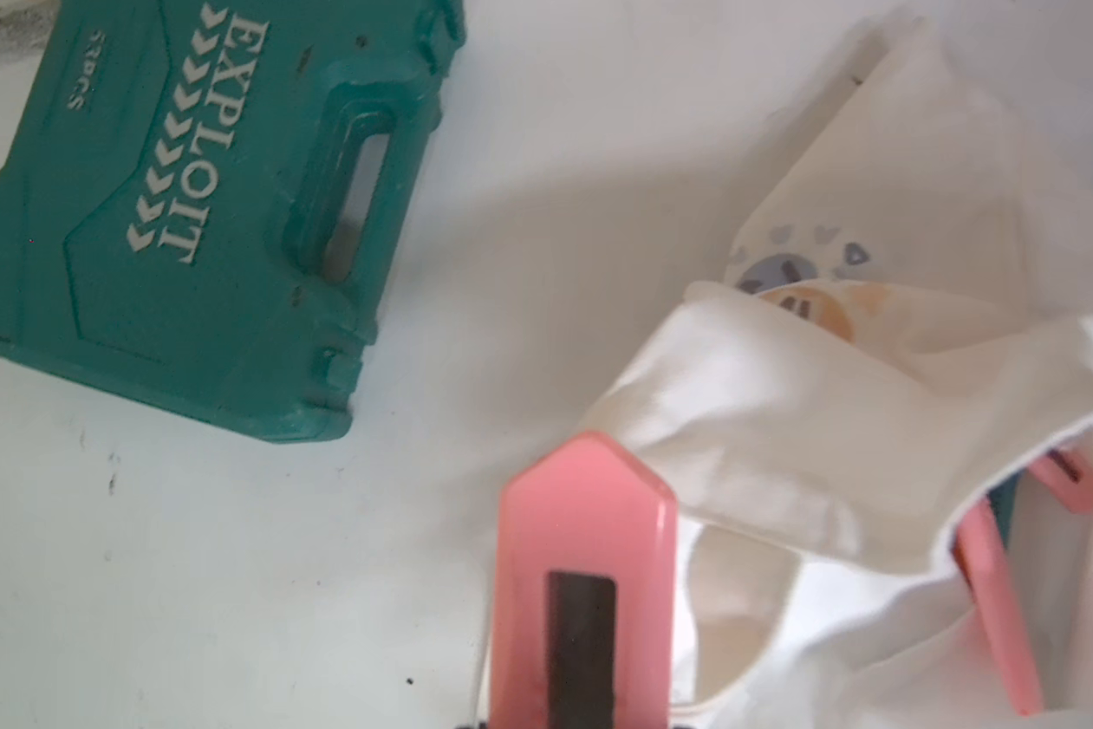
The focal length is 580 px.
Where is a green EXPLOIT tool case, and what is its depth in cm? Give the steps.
Pixel: (257, 39)
Opposite edges: (29, 95), (407, 206)
Size in pixels = sqrt((407 - 29)^2 + (206 - 95)^2) = 394 px
True size ≈ 18.5 cm
Distance = focal length * true size / size in pixels = 580 * 18.5 / 394 = 27.2 cm
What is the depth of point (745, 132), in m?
0.321
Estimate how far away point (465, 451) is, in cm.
31.2
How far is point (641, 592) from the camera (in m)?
0.081
